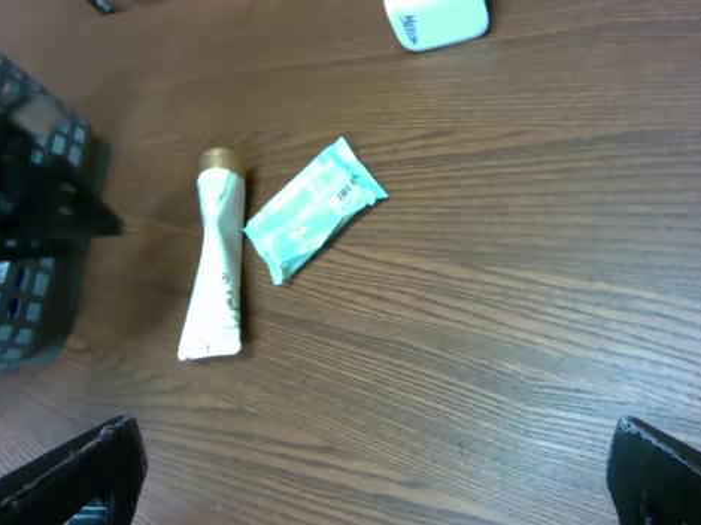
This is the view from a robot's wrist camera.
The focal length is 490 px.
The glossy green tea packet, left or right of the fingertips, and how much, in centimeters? left by 3.9
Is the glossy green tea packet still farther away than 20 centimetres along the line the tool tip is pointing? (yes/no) Yes
